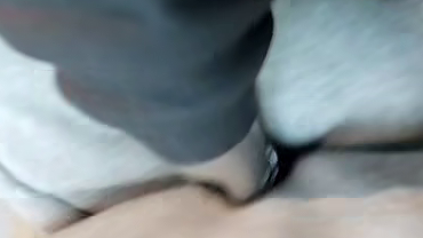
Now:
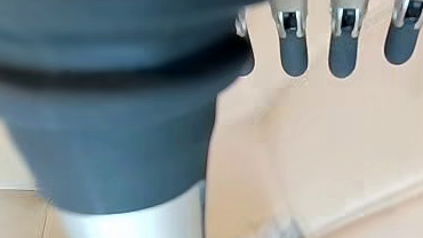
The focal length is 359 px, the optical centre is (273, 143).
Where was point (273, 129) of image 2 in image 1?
out of view
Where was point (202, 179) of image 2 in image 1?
on the gripper
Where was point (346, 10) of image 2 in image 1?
moved
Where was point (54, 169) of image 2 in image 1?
on the gripper
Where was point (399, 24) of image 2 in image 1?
moved
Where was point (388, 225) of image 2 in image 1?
out of view
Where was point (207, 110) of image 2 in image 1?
on the gripper
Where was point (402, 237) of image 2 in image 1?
out of view
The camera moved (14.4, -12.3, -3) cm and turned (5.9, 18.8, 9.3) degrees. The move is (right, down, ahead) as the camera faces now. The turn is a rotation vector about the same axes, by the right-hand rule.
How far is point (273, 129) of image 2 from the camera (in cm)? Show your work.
Same point in image 1: out of view, so can't triangulate
Estimated depth: about 45.2 cm
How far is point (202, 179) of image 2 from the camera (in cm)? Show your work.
Same point in image 1: it moves with the camera, so can't triangulate
Estimated depth: about 8.2 cm
